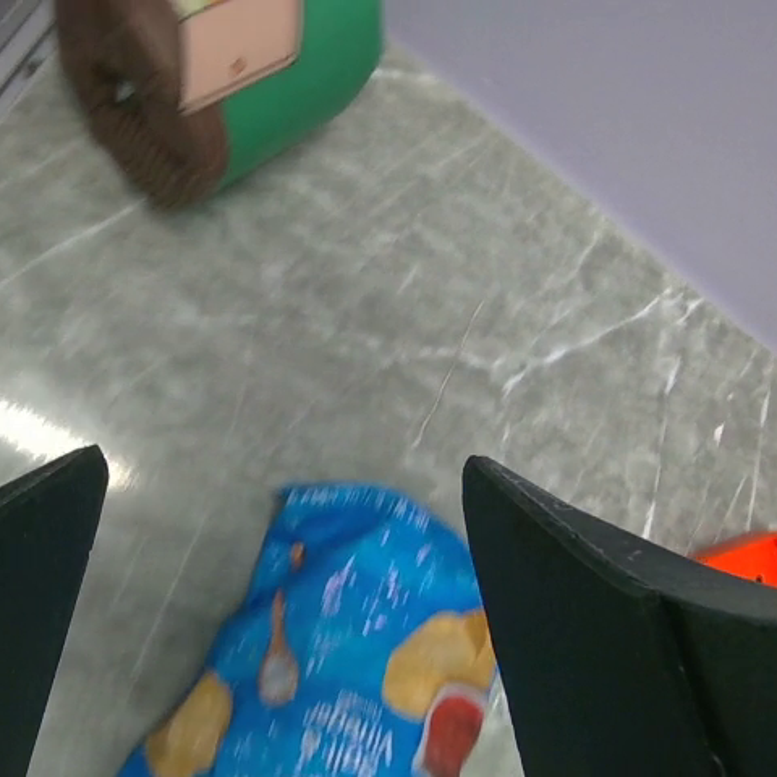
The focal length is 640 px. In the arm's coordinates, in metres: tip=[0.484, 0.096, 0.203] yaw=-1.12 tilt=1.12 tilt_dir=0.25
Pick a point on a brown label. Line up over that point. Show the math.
Brown label: pixel (237, 41)
Going straight down, the gripper lands at: (155, 494)
Error right in the picture ≈ 0.004 m
Error up in the picture ≈ 0.171 m
Picture right, in the arm's axes = (cos(yaw), sin(yaw)) = (cos(-1.12), sin(-1.12)) = (0.436, -0.900)
Picture up, in the arm's axes = (-sin(yaw), cos(yaw)) = (0.900, 0.436)
Move = error right × picture right + error up × picture up = 0.004 × (0.436, -0.900) + 0.171 × (0.900, 0.436) = (0.156, 0.071) m
Goal = tip + move = (0.484, 0.096) + (0.156, 0.071) = (0.640, 0.167) m
Distance to move = √(0.156² + 0.071²) = 0.171 m
Lined up to begin with (within 0.02 m)? 0.171 ≥ 0.02, so no
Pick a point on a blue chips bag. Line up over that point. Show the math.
Blue chips bag: pixel (352, 664)
Going straight down, the gripper lands at: (155, 494)
Error right in the picture ≈ 0.089 m
Error up in the picture ≈ -0.078 m
Picture right, in the arm's axes = (cos(yaw), sin(yaw)) = (cos(-1.12), sin(-1.12)) = (0.436, -0.900)
Picture up, in the arm's axes = (-sin(yaw), cos(yaw)) = (0.900, 0.436)
Move = error right × picture right + error up × picture up = 0.089 × (0.436, -0.900) + (-0.078) × (0.900, 0.436) = (-0.031, -0.114) m
Goal = tip + move = (0.484, 0.096) + (-0.031, -0.114) = (0.453, -0.018) m
Distance to move = √((-0.031)² + (-0.114)²) = 0.118 m
Lined up to begin with (within 0.02 m)? 0.118 ≥ 0.02, so no
